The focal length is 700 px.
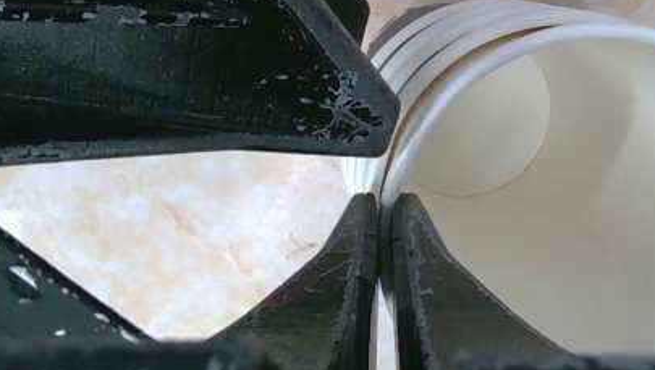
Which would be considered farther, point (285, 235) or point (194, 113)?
point (285, 235)

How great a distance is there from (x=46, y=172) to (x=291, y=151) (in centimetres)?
29.3

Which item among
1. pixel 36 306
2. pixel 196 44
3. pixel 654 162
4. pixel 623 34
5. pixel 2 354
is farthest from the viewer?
pixel 36 306

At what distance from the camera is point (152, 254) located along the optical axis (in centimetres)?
37.7

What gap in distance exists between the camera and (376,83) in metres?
0.117

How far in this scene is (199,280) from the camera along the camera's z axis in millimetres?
374

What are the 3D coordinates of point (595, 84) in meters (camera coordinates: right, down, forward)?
(0.070, -0.026, 0.175)

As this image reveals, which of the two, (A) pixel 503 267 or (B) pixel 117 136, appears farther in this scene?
(A) pixel 503 267

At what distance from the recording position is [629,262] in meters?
0.178

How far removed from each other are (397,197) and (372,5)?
0.197 m

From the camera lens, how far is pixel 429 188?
22.8 centimetres

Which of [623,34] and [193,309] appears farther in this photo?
[193,309]

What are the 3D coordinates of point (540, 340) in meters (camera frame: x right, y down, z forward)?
(0.023, 0.016, 0.074)

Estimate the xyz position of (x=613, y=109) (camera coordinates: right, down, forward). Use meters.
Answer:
(0.075, -0.020, 0.175)

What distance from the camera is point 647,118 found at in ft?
0.549

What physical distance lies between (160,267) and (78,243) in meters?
0.047

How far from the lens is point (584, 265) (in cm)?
18.7

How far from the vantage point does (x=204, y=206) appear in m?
0.363

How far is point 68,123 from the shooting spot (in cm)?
10.8

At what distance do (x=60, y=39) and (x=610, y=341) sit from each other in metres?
0.141

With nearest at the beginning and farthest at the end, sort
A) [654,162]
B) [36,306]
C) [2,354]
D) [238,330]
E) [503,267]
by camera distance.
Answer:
[2,354]
[238,330]
[654,162]
[503,267]
[36,306]

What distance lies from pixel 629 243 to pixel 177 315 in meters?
0.261

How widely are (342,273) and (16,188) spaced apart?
1.082ft
